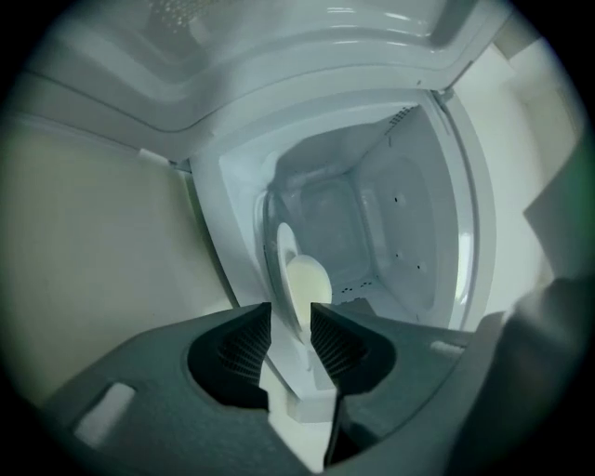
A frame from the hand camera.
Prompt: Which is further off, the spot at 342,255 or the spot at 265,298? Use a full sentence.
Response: Ranking the spot at 342,255 and the spot at 265,298 by depth, the farther comes out as the spot at 342,255.

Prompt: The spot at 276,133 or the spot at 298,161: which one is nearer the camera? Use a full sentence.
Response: Of the two, the spot at 276,133 and the spot at 298,161, the one nearest the camera is the spot at 276,133.

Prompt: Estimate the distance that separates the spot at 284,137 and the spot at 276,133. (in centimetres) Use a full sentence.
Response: A straight line from the spot at 284,137 to the spot at 276,133 would be 1.1 centimetres long.

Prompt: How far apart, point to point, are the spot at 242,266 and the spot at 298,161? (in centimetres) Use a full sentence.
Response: The real-world distance between the spot at 242,266 and the spot at 298,161 is approximately 18.9 centimetres.

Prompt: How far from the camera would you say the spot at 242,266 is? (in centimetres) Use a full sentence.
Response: The spot at 242,266 has a depth from the camera of 10.6 centimetres.

